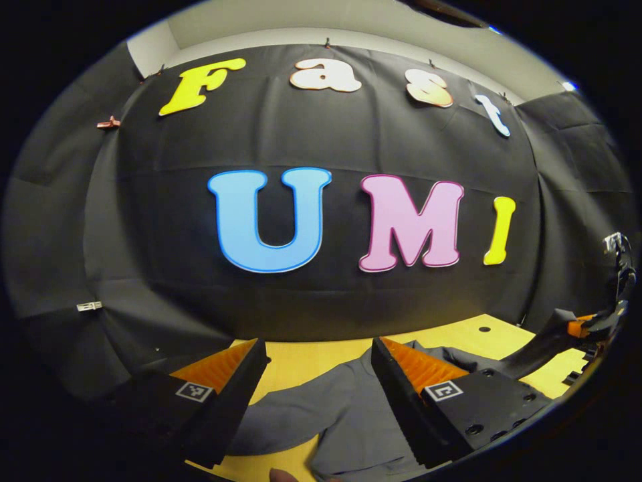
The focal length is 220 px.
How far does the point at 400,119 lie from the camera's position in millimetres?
563

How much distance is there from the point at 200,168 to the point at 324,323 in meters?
0.662

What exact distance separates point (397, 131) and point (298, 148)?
0.323m

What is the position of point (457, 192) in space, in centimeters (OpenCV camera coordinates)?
(45.5, -18.6, 59.2)

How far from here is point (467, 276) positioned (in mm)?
654

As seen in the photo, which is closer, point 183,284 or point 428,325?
point 183,284

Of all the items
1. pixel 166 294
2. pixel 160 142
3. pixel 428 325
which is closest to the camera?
pixel 160 142

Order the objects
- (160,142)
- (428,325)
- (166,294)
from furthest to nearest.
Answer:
1. (428,325)
2. (166,294)
3. (160,142)

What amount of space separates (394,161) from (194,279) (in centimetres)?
73.0

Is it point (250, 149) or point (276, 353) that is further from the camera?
point (276, 353)

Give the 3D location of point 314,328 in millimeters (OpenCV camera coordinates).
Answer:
(-21, 331, 662)

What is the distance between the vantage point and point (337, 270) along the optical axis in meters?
0.609

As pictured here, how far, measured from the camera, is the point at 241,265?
0.564m

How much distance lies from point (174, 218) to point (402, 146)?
0.726 m

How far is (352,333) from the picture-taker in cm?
67.7

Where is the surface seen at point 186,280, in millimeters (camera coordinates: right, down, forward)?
(-419, 138, 560)

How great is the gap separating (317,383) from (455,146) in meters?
0.949

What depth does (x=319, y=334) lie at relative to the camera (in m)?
0.670

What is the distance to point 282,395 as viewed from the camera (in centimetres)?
38.9

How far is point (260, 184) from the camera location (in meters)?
0.538

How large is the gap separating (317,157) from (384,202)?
0.237 metres

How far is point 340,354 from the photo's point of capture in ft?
1.955

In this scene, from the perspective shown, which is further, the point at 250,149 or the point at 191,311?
the point at 191,311
